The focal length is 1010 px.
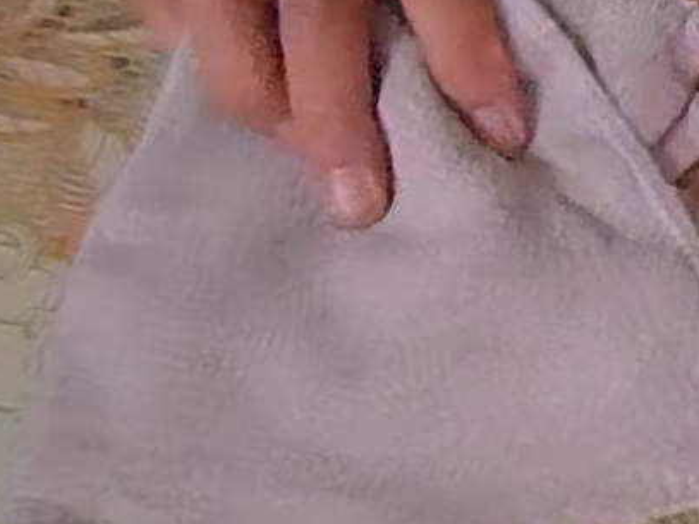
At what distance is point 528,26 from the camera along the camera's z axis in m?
0.24

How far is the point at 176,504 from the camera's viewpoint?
22.4 cm

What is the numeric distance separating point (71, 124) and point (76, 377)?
0.10 metres

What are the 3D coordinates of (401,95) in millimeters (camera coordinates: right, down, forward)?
(14, -41, 247)

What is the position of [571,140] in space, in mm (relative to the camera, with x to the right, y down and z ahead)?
(54, -30, 238)

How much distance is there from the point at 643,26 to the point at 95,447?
158 millimetres

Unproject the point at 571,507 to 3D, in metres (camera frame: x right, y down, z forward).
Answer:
(0.045, 0.049, 0.201)

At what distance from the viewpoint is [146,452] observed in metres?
0.23

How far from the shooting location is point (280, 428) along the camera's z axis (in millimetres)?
223

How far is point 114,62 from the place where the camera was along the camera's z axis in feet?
1.06

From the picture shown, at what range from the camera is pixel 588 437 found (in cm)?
20.4

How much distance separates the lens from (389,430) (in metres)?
0.21

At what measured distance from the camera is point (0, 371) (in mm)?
268

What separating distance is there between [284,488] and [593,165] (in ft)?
0.32

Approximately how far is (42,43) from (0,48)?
0.48 inches

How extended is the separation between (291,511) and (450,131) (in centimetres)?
8.9

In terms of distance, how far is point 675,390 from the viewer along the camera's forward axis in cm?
20.4
